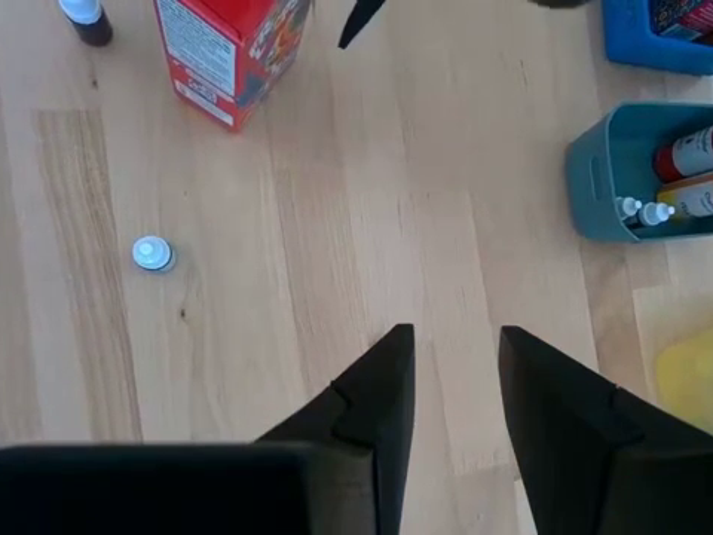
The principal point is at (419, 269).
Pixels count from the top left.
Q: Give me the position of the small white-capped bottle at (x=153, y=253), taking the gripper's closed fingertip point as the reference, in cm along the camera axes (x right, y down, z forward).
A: [-15.0, -2.5, 14.4]
